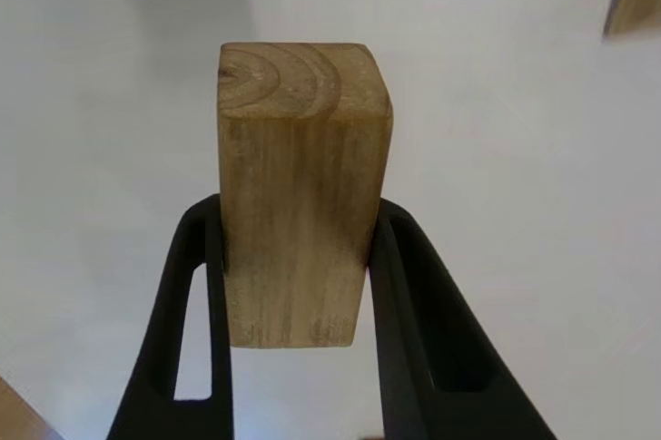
The physical width of the arched block comes out to 28 mm.
The arched block is at a depth of 100 mm.
The estimate for the length of the arched block is 62 mm.
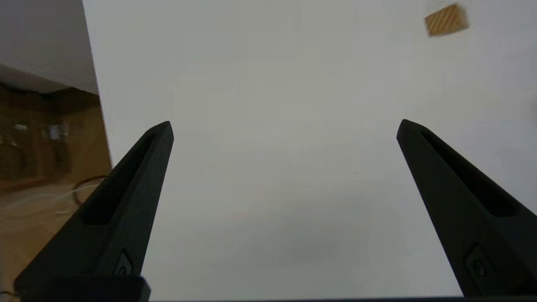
The physical width of the triangular block comes out to 30 mm.
The triangular block is at a depth of 345 mm.
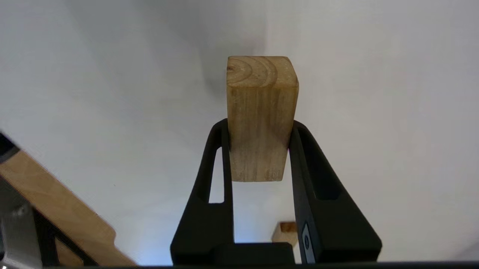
The physical width of the chunky arched block at (259,116) comes out to 28 mm.
The chunky arched block at (259,116) is at a depth of 101 mm.
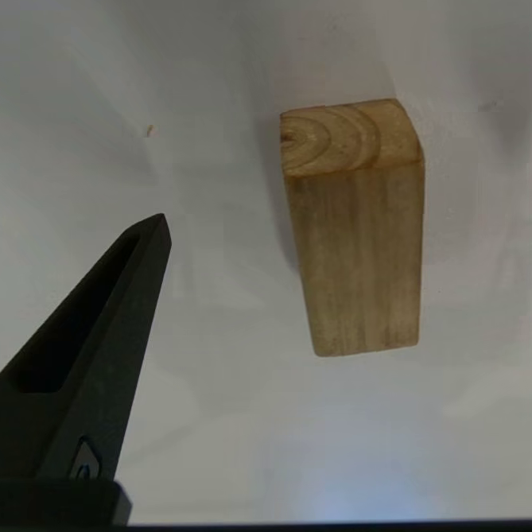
The arched block is at a depth of 113 mm.
